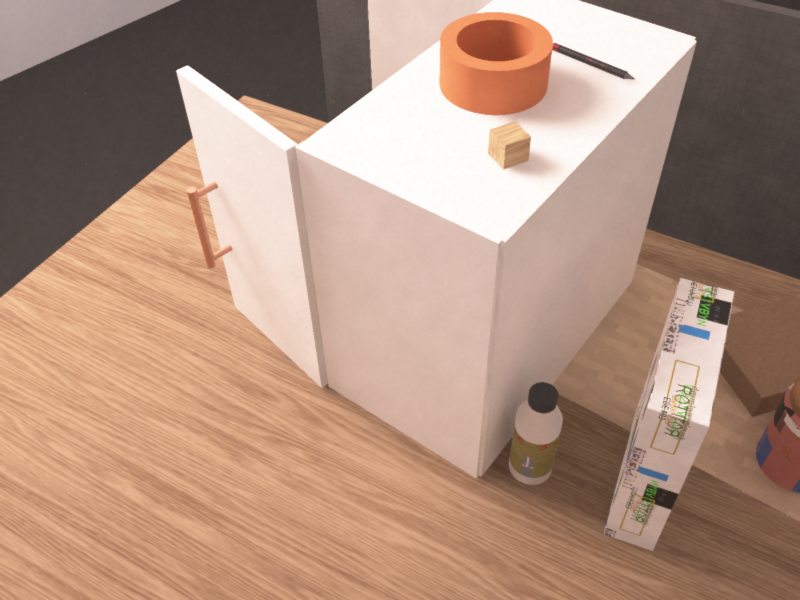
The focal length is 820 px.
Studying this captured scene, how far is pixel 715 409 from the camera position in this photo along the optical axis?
0.99 m

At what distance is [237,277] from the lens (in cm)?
104.1

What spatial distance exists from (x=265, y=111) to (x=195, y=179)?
0.20m

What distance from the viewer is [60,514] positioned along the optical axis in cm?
91.1

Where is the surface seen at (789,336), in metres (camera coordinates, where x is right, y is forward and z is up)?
(0.479, 1.011, -0.045)

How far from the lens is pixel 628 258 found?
3.456ft

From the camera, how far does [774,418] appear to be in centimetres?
89.0

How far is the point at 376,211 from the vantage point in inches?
29.01

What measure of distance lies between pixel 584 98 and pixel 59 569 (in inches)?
28.48

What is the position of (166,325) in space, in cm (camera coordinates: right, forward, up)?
(-31.1, 109.6, -3.4)

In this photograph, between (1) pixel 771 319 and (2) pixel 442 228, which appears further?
(1) pixel 771 319

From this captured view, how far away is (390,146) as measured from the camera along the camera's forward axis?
75.2cm

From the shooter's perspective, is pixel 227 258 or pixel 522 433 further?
pixel 227 258

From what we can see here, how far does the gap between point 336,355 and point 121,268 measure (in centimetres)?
40.2

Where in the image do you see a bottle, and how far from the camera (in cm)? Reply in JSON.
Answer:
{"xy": [536, 435], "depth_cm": 85.3}

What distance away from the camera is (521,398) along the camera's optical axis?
0.92 m

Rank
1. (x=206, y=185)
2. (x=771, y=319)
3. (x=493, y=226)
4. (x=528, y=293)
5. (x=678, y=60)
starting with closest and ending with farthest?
(x=493, y=226) → (x=528, y=293) → (x=678, y=60) → (x=206, y=185) → (x=771, y=319)

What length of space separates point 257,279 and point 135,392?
0.21m
